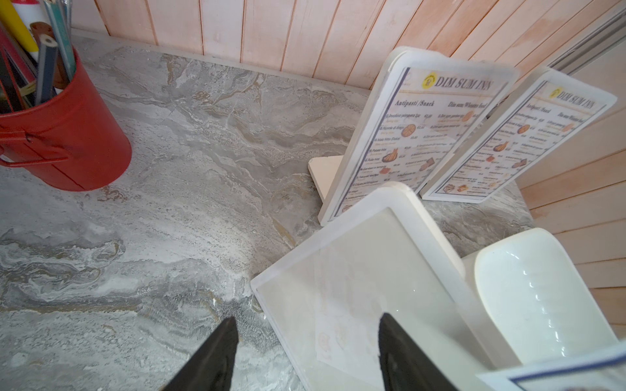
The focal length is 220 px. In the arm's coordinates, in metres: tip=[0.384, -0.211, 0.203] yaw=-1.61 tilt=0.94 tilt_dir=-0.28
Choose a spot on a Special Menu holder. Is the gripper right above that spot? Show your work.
Special Menu holder: at (433, 96)
Spot straight below the gripper: (257, 314)
Error right in the image: about 0.122 m
Error up in the image: about 0.172 m
Image right, in the arm's axes = (cos(yaw), sin(yaw)) = (cos(-1.61), sin(-1.61)) = (-0.039, -0.999)
Image up, in the arm's axes = (-sin(yaw), cos(yaw)) = (0.999, -0.039)
Move = error right * image right + error up * image up = 0.122 * (-0.039, -0.999) + 0.172 * (0.999, -0.039) = (0.167, -0.129) m
Goal = tip + move = (0.384, -0.211) + (0.167, -0.129) = (0.551, -0.340) m
Length of the move = sqrt(0.167^2 + (-0.129)^2) = 0.211 m
Lined up (within 0.02 m)? 0.211 >= 0.02, so no
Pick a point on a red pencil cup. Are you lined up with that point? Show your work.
Red pencil cup: at (64, 139)
Spot straight below the gripper: (257, 314)
Error right in the image: about -0.184 m
Error up in the image: about 0.129 m
Image right, in the arm's axes = (cos(yaw), sin(yaw)) = (cos(-1.61), sin(-1.61)) = (-0.039, -0.999)
Image up, in the arm's axes = (-sin(yaw), cos(yaw)) = (0.999, -0.039)
Move = error right * image right + error up * image up = -0.184 * (-0.039, -0.999) + 0.129 * (0.999, -0.039) = (0.136, 0.179) m
Goal = tip + move = (0.384, -0.211) + (0.136, 0.179) = (0.520, -0.032) m
Length of the move = sqrt(0.136^2 + 0.179^2) = 0.225 m
Lined up (within 0.02 m)? 0.225 >= 0.02, so no
